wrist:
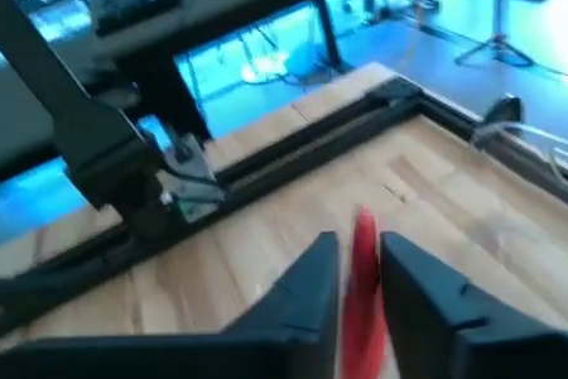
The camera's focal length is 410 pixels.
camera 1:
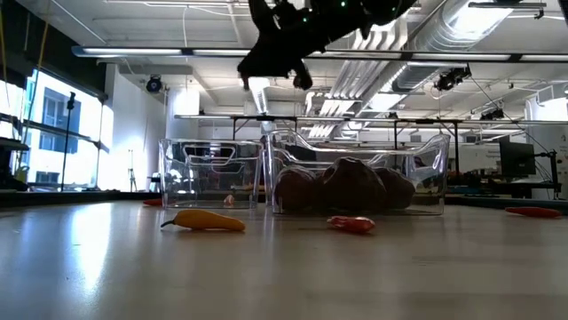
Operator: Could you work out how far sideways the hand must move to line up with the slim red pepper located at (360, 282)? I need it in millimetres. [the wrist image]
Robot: 2 millimeters left
